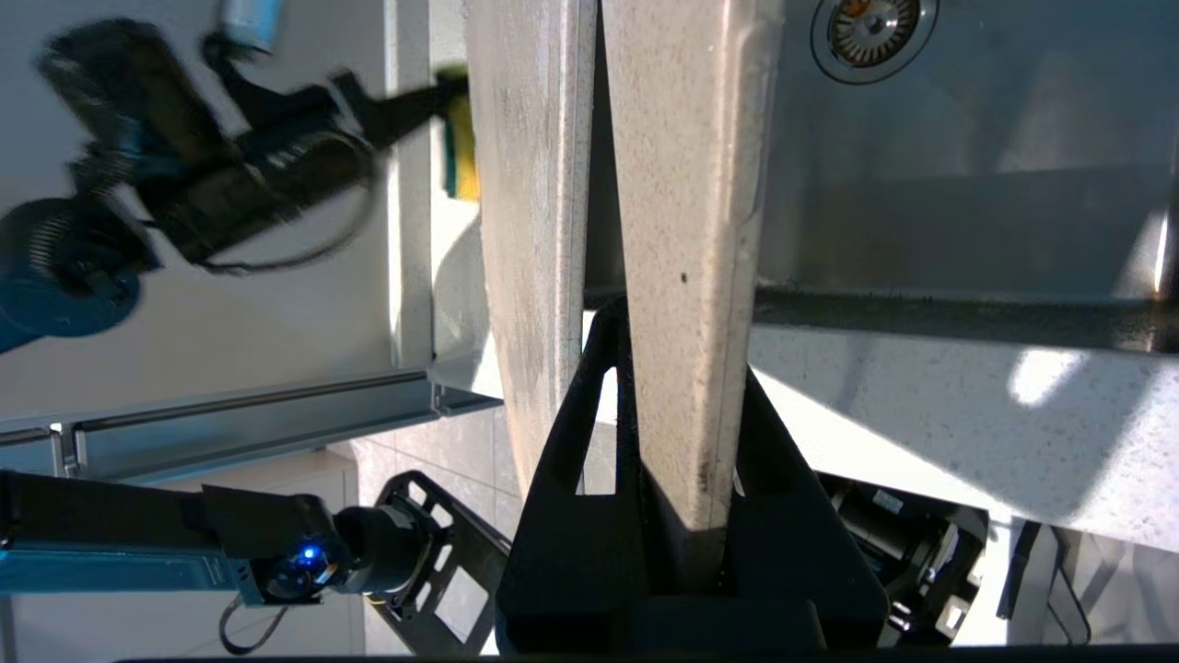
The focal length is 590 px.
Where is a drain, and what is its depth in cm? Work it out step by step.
Position in the image: (869, 33)
Edge pixels: (811, 41), (925, 41)
Apparent span = 925 - 811 = 114 px
Actual span ≈ 10.4 cm
Distance = focal length · actual span / apparent span = 590 · 10.4 / 114 = 53.8 cm
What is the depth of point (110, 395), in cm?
52.3
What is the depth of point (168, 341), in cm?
55.2
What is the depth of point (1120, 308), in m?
0.427
